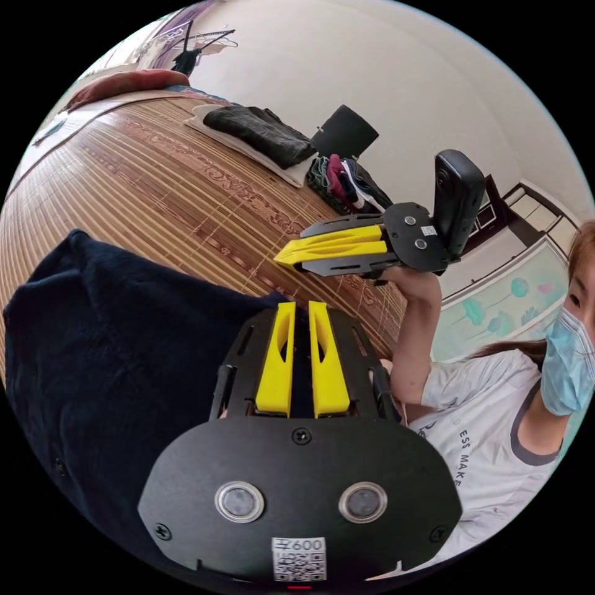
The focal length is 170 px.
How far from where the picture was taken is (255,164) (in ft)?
1.21

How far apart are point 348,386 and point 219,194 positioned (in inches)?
13.28

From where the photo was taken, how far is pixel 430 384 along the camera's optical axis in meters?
0.38

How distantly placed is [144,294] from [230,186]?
252mm

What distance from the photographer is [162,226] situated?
20.1 cm

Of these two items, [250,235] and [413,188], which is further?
[413,188]

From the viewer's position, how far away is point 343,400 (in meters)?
0.06

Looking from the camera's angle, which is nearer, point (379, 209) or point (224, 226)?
point (224, 226)

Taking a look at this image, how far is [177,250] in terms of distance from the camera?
0.21 metres

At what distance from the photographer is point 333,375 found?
0.07 metres

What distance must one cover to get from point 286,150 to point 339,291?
1.283ft

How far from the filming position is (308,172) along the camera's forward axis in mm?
578

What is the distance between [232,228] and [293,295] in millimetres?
153

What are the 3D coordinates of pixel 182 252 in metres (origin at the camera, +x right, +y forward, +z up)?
(-0.167, 0.212, 0.070)

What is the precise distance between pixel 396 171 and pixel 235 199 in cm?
295.2

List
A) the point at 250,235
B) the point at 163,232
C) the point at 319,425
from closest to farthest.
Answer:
the point at 319,425, the point at 163,232, the point at 250,235

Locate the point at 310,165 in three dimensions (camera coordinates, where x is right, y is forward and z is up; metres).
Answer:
(0.048, 0.603, 0.574)

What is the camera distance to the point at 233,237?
261mm

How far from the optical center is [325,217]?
1.446ft

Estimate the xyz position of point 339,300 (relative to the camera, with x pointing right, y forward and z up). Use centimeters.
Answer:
(8.4, 35.3, 0.2)

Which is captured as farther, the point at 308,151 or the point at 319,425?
the point at 308,151

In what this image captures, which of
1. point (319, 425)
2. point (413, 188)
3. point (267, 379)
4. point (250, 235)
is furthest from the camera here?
point (413, 188)

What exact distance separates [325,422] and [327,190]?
24.92 inches
